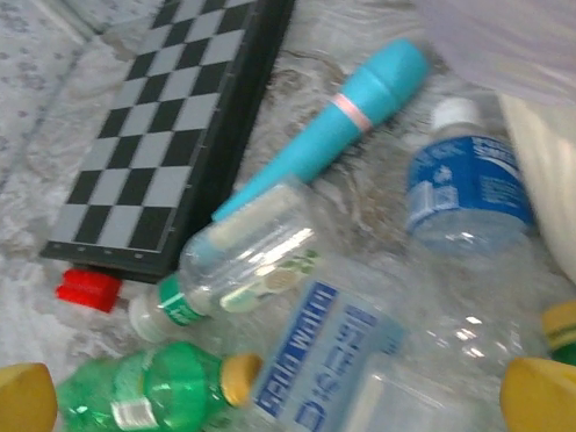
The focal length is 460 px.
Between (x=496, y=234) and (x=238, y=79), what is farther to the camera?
(x=238, y=79)

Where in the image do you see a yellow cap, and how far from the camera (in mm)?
[239, 379], 275 mm

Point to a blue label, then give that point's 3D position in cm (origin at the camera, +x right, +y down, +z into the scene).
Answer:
[331,362], at (2.3, 7.7, 23.8)

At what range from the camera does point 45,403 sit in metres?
0.090

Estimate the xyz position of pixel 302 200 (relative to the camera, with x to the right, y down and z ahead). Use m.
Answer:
(0.009, -0.010, 0.296)

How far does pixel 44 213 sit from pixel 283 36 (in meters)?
0.356

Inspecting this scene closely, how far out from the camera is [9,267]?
0.530m

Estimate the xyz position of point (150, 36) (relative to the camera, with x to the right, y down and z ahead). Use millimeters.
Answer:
(-164, -214, 531)

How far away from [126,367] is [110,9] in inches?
24.14

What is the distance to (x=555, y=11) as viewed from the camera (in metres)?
0.077

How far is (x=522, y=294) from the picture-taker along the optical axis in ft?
0.817

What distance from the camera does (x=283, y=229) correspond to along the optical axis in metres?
0.291

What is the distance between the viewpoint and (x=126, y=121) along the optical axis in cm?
47.2

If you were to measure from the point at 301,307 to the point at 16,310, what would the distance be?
381 millimetres

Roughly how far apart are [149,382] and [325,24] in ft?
1.194

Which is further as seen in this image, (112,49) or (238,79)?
(112,49)

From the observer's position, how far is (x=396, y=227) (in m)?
0.318

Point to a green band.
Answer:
[178,301]

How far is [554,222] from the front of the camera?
20.2 cm

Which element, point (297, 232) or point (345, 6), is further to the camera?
point (345, 6)
